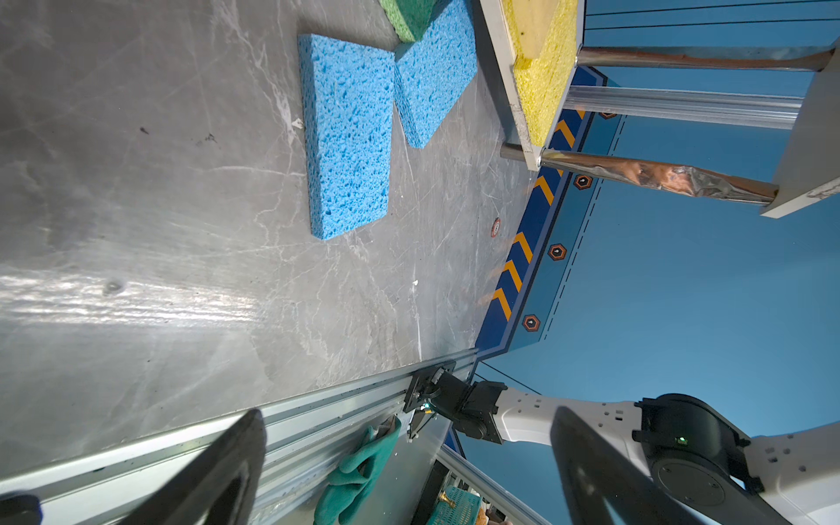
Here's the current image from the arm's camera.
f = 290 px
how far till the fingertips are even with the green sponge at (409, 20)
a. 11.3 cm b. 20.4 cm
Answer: b. 20.4 cm
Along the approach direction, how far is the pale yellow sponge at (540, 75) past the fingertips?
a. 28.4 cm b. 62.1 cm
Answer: a. 28.4 cm
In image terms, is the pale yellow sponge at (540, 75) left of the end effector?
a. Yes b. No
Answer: b. No
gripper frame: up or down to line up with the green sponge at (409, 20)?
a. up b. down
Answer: a. up
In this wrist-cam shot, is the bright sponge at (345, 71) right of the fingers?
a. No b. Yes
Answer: a. No
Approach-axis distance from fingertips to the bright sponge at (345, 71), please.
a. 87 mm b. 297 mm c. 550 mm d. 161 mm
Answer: d. 161 mm
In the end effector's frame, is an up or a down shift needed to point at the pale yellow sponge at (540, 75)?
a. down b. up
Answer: b. up
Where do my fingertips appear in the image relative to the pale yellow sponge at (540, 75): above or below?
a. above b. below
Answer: b. below
